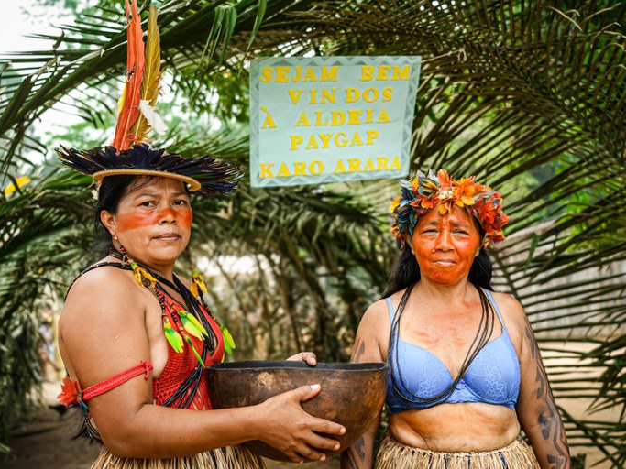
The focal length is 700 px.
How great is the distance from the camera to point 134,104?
2070 mm

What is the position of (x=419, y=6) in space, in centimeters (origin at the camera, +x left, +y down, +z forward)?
(-42, -90, 277)

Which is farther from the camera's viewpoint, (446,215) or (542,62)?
(542,62)

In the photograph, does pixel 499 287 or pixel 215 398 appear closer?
pixel 215 398

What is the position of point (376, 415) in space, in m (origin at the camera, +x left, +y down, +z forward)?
(-0.17, 0.50, 1.92)

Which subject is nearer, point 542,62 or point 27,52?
point 27,52

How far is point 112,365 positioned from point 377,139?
1501 mm

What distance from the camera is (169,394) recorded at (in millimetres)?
1880

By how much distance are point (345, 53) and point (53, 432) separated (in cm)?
646

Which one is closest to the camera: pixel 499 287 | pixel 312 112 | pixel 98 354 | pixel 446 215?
pixel 98 354

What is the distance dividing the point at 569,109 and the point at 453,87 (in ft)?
4.50

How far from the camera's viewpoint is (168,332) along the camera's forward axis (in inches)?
72.6

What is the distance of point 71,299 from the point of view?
178cm

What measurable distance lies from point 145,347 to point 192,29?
1366 mm

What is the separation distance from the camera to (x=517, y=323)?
2271 mm

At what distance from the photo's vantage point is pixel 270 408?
5.64 feet

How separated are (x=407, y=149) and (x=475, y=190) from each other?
0.67 metres

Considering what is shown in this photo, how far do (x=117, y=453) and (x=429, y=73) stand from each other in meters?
2.13

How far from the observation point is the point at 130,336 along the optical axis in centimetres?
174

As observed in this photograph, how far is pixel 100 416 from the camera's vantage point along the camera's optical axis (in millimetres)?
1717

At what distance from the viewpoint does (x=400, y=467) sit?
2166 millimetres

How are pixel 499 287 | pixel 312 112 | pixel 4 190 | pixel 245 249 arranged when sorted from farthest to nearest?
1. pixel 245 249
2. pixel 499 287
3. pixel 4 190
4. pixel 312 112

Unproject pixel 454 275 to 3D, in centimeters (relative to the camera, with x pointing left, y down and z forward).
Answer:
(-45, 13, 220)
